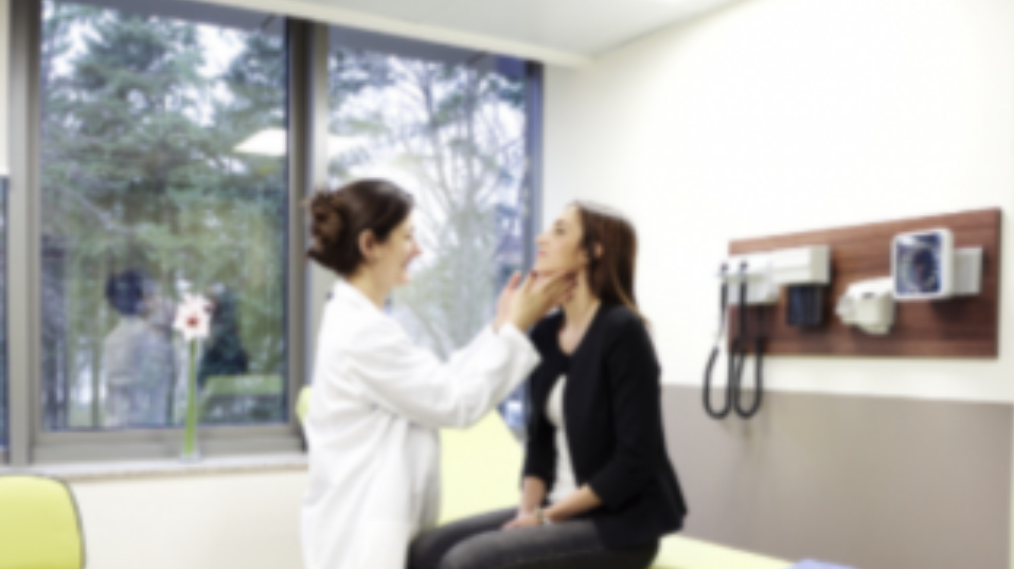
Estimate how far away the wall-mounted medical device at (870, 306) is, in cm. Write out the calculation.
Edge pixels: (835, 306), (896, 306)
Actual size ≈ 16.3 cm
Apparent size = 896 - 835 = 61 px
Focal length ≈ 970 px
Distance = focal length × actual size / apparent size = 970 × 16.3 / 61 = 259.2 cm
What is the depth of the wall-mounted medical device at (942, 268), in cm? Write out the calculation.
Edge pixels: (890, 263), (982, 263)
Actual size ≈ 23.3 cm
Apparent size = 982 - 890 = 92 px
Distance = focal length × actual size / apparent size = 970 × 23.3 / 92 = 245.7 cm
